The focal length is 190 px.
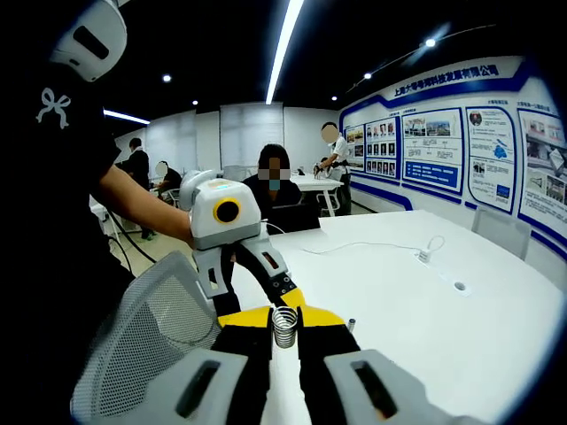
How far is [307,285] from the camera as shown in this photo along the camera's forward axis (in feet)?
1.432

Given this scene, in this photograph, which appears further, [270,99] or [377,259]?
[270,99]

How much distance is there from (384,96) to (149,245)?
4.734 meters

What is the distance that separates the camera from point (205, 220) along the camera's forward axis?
169 mm

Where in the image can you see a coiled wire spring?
[283, 330]

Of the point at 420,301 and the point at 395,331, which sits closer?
the point at 395,331

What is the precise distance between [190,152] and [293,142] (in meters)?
2.719

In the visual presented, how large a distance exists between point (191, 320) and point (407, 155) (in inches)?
124.00

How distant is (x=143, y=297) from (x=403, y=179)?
3.250 m

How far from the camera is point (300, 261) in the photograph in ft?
1.796

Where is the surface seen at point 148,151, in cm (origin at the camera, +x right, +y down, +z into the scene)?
(-386.9, -188.6, 389.3)

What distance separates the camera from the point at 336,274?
1.544 feet

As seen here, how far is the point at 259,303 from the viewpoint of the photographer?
378 millimetres

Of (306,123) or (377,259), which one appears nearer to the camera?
(377,259)

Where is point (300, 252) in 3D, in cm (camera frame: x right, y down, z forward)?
(4.5, 11.0, 60.3)

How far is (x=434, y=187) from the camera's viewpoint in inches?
75.31

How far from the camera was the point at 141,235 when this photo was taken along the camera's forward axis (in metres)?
2.706

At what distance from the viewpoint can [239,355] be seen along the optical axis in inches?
2.06
